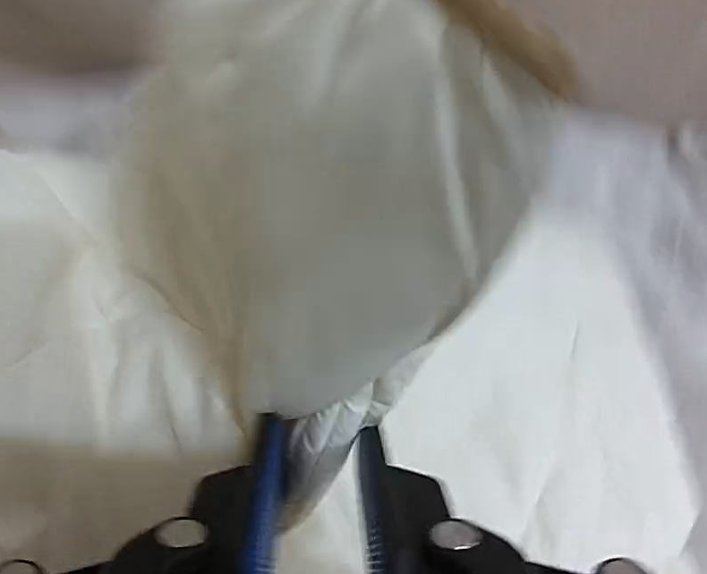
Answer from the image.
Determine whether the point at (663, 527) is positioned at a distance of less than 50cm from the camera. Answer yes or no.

yes

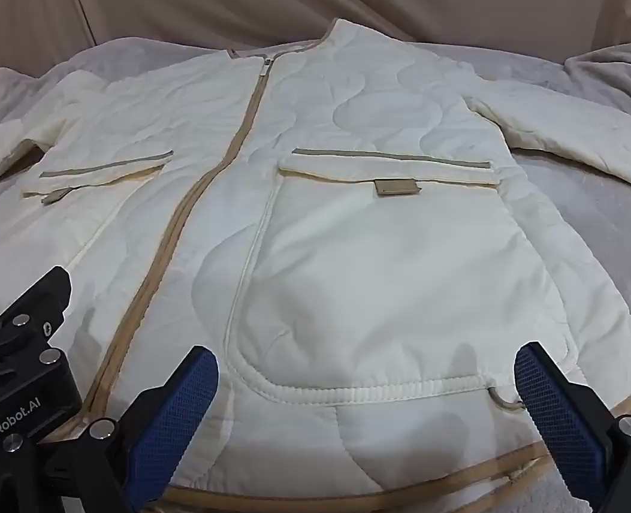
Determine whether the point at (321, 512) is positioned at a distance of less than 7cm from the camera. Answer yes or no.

no

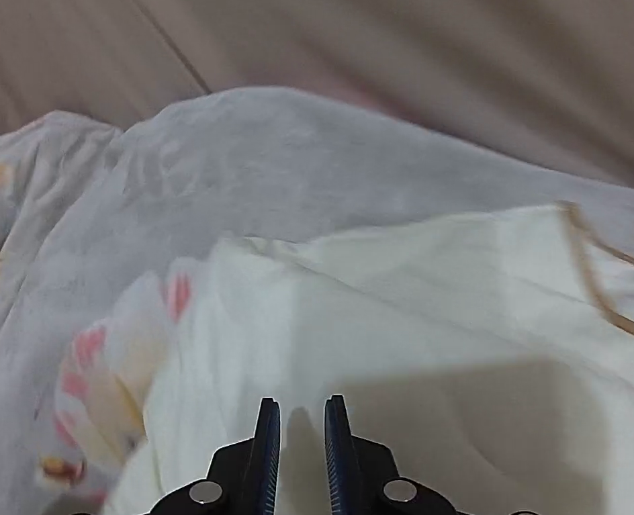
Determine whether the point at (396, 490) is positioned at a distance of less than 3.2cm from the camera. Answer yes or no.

no

